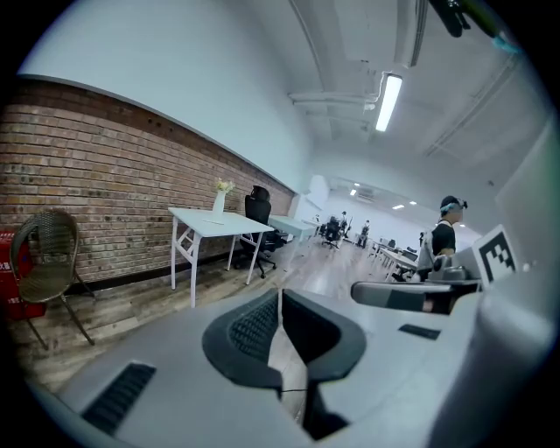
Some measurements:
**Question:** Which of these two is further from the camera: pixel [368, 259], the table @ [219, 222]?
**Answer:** pixel [368, 259]

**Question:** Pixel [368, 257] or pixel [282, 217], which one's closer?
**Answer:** pixel [282, 217]

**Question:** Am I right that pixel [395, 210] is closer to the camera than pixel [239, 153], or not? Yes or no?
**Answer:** no

